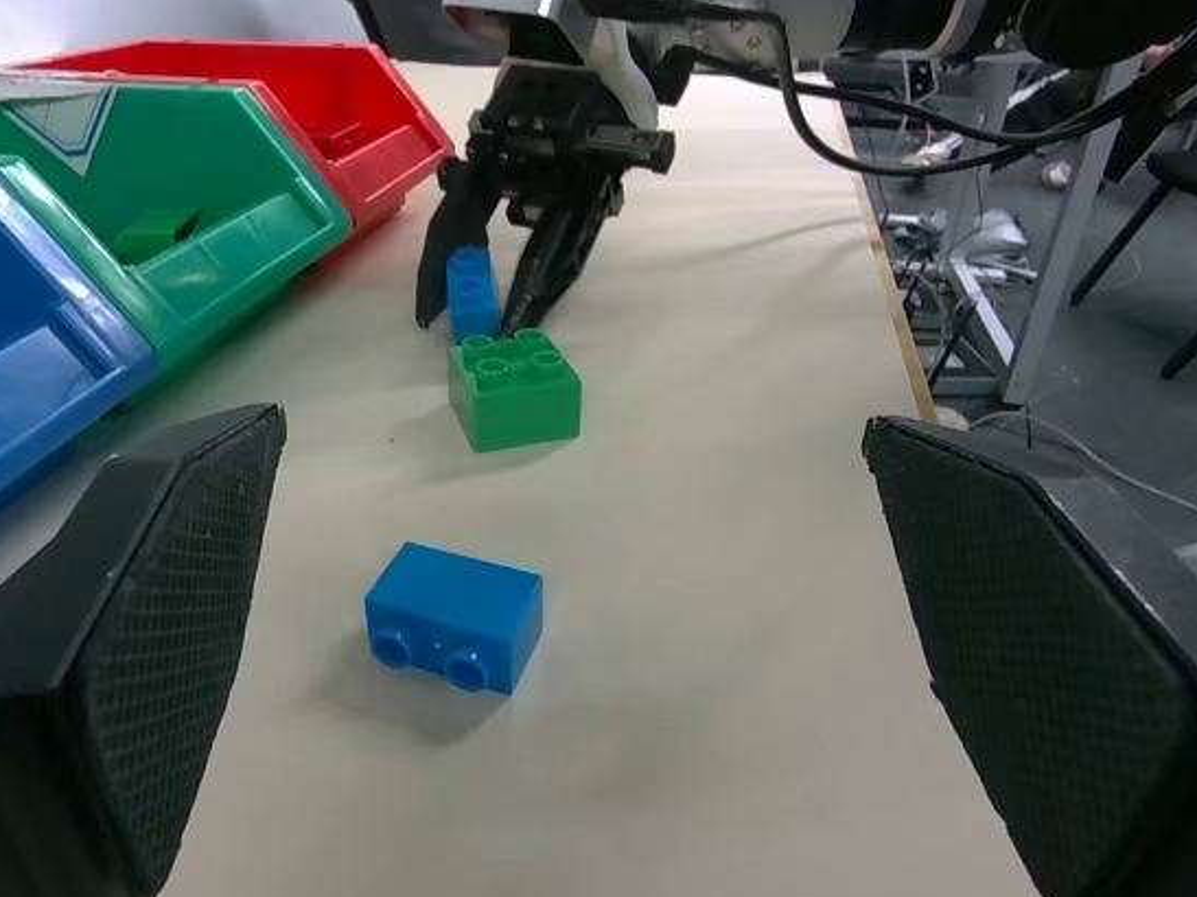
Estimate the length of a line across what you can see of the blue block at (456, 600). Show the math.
Real size ≈ 2.4 cm
Edge pixels: (439, 671), (467, 557)
Apparent size = sqrt((467 - 439)^2 + (671 - 557)^2) = 117 px
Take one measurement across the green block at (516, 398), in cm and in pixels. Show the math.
Real size ≈ 3.3 cm
Edge pixels: (507, 340), (524, 445)
Apparent size = sqrt((524 - 507)^2 + (445 - 340)^2) = 106 px
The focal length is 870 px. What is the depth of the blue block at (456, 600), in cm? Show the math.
Distance = focal length * real size / apparent size = 870 * 2.4 / 117 = 17.8 cm
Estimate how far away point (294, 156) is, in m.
0.33
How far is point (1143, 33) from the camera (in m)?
0.29
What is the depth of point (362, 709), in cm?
16.7
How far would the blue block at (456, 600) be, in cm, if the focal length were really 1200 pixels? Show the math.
Distance = focal length * real size / apparent size = 1200 * 2.4 / 117 = 24.6 cm
